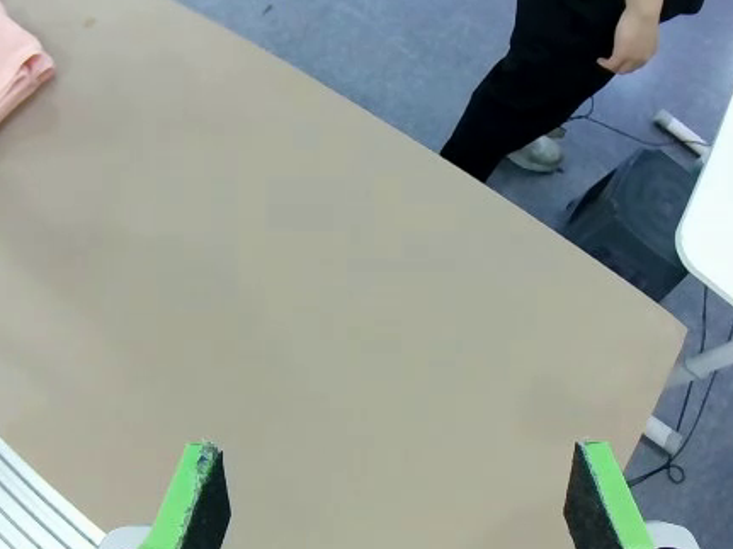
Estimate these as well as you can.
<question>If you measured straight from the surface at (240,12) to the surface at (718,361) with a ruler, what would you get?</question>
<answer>~1.78 metres</answer>
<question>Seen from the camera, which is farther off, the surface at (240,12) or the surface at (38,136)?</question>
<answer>The surface at (240,12)</answer>
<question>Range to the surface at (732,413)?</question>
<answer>~1.60 metres</answer>
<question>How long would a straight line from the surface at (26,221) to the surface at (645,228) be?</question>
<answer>~1.24 metres</answer>
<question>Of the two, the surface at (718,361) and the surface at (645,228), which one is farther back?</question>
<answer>The surface at (645,228)</answer>
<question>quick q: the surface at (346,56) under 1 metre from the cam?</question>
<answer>No</answer>
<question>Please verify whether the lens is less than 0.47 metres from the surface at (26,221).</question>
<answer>No</answer>
